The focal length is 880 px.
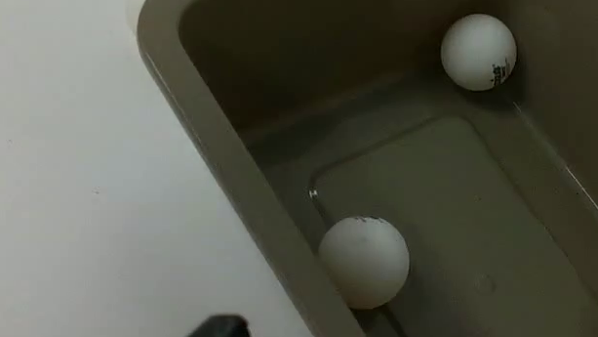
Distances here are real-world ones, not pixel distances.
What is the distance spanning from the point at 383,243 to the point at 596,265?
131 millimetres

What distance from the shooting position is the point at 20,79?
426 millimetres

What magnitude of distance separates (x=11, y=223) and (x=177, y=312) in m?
0.077

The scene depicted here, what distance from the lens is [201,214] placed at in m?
0.410

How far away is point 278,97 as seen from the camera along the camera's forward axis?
1.392 ft

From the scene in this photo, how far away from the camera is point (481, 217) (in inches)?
17.13

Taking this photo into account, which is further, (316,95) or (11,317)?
(316,95)

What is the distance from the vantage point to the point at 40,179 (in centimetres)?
40.4

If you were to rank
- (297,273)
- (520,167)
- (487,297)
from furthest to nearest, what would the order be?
(520,167) > (487,297) > (297,273)

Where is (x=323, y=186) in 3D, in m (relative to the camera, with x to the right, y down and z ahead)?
(0.012, 0.008, 0.426)

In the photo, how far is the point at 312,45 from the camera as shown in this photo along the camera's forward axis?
16.14 inches

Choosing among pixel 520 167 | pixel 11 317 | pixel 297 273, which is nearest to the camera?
pixel 297 273

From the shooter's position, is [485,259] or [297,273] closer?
[297,273]

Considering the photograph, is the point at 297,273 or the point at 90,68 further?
the point at 90,68

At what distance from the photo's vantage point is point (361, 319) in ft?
1.301

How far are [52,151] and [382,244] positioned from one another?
5.99 inches

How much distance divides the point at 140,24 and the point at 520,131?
220 mm

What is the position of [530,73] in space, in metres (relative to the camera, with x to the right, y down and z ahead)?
(0.123, -0.051, 0.460)

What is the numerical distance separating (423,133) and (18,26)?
7.87 inches

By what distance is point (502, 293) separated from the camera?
0.416m

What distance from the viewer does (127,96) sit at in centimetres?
43.3

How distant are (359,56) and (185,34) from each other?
108mm

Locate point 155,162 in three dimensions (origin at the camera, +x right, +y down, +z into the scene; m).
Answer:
(-0.064, -0.003, 0.418)
